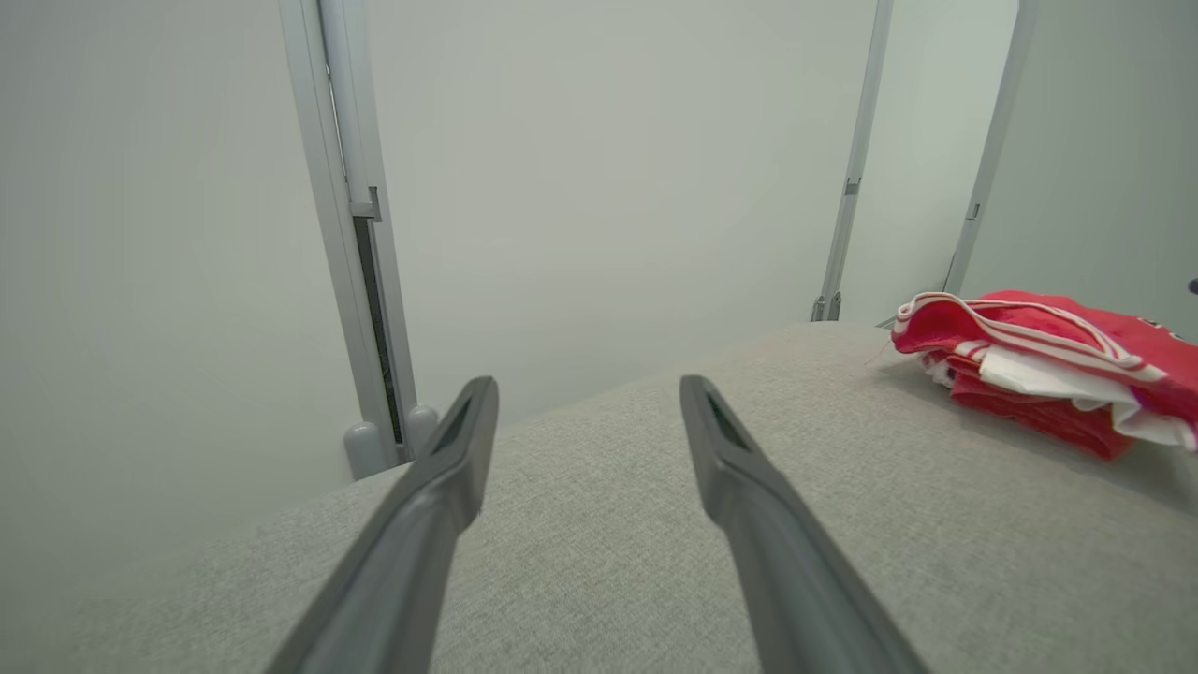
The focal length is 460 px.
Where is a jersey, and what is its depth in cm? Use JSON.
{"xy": [1038, 364], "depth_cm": 28.0}
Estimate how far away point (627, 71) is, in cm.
62.1
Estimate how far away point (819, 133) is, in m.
0.928
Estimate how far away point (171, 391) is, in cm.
42.2
